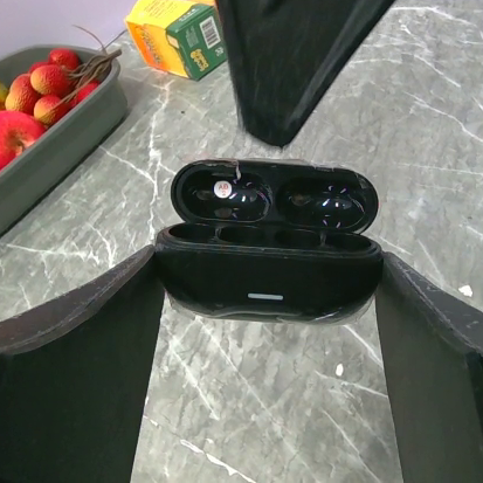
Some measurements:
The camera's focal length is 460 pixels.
[INFO] estimated width of the small black pill-shaped case at (268,246): 64 millimetres.
